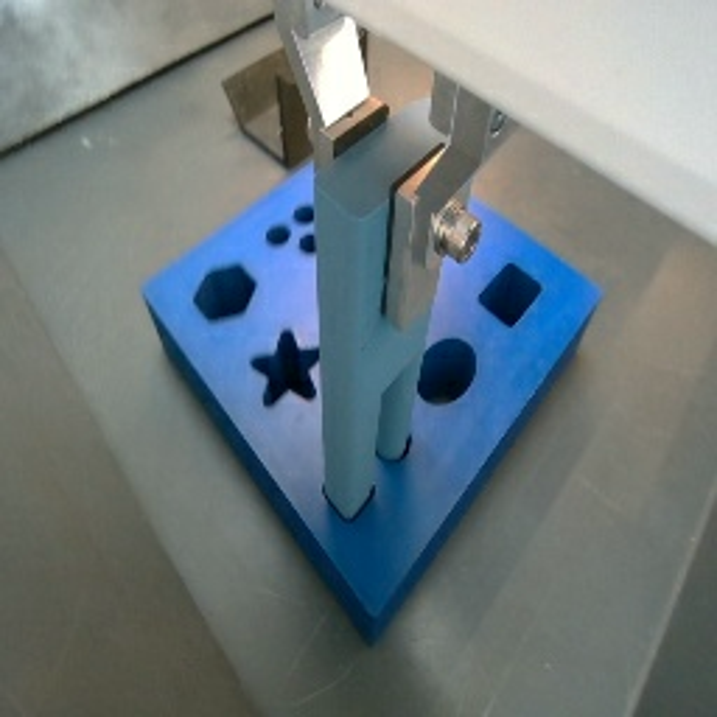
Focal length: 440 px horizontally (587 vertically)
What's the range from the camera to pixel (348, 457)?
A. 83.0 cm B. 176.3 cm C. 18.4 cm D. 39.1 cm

C

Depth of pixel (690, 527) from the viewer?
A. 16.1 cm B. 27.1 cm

B

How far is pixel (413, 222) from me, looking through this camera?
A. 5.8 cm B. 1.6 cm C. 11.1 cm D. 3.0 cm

C

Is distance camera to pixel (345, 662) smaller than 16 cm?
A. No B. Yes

A

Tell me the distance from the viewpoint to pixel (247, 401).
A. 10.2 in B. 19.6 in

A

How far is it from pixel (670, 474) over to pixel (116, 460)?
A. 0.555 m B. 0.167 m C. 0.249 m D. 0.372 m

D

